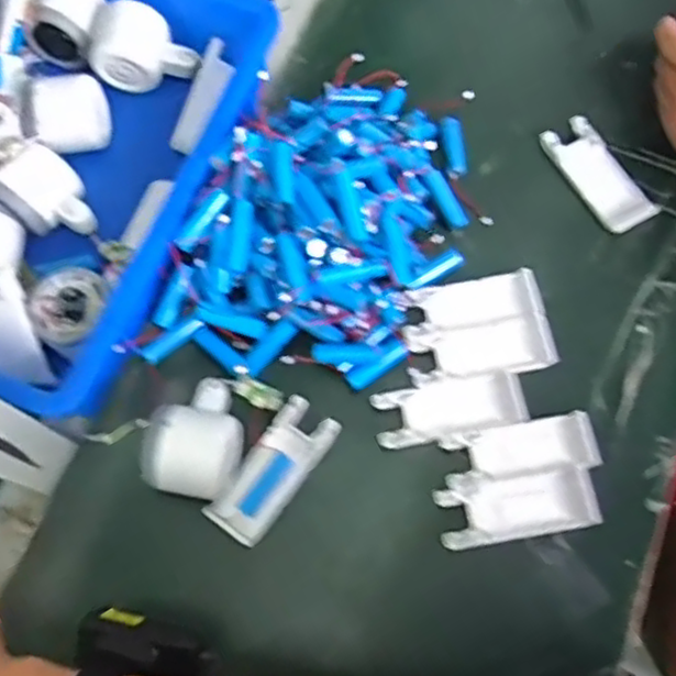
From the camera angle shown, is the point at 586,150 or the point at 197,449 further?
the point at 586,150

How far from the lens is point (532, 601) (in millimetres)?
491

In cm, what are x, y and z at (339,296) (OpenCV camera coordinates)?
(0.1, -3.0, 52.1)

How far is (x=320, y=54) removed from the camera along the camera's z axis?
65.3 cm

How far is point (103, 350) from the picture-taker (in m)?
0.509

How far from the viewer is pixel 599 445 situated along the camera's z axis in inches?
20.39

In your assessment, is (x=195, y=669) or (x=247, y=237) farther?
(x=247, y=237)

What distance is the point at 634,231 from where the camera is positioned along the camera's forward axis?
0.596 meters

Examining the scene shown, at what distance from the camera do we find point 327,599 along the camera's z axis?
498 mm

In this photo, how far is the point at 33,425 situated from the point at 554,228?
0.418 metres

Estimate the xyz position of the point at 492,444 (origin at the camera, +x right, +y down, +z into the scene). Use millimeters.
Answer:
(112, 77, 524)

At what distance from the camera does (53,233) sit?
1.922ft

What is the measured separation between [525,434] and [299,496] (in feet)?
0.554

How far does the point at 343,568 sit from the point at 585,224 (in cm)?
33.7

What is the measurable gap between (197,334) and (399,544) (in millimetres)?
214

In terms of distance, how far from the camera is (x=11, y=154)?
1.828ft

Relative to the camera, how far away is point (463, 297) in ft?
1.874

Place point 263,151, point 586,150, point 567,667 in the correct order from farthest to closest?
point 586,150 → point 263,151 → point 567,667

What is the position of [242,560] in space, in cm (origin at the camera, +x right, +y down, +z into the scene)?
(-6.6, 15.3, 50.3)

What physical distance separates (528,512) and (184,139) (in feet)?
1.303

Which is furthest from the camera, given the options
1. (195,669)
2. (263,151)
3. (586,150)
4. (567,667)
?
(586,150)

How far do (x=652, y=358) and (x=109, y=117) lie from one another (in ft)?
1.588

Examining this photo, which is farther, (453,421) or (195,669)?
(453,421)
